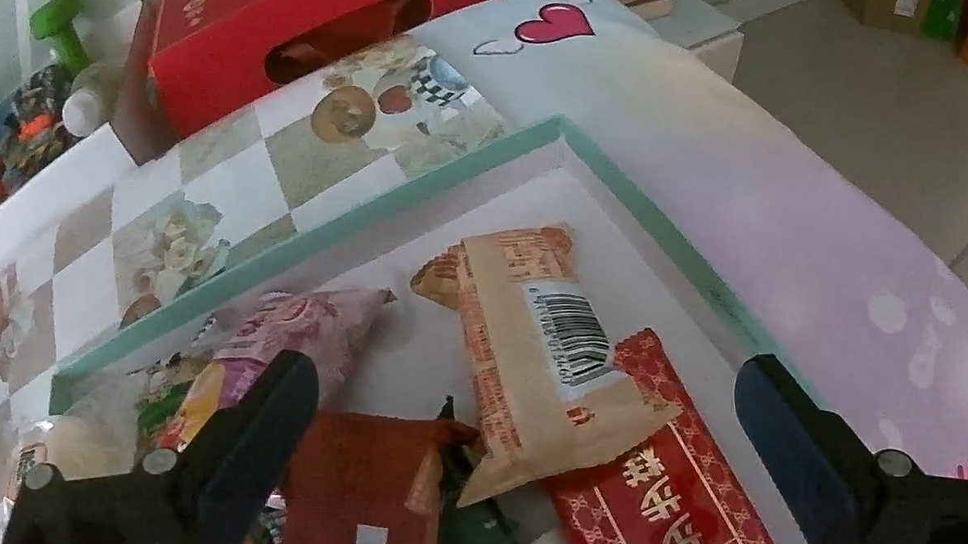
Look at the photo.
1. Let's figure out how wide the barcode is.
About 0.6 in.
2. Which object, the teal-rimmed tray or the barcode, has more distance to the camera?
the teal-rimmed tray
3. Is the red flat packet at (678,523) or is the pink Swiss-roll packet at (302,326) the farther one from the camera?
I think the pink Swiss-roll packet.
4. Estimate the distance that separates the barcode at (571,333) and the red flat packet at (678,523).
I'd say 2.7 in.
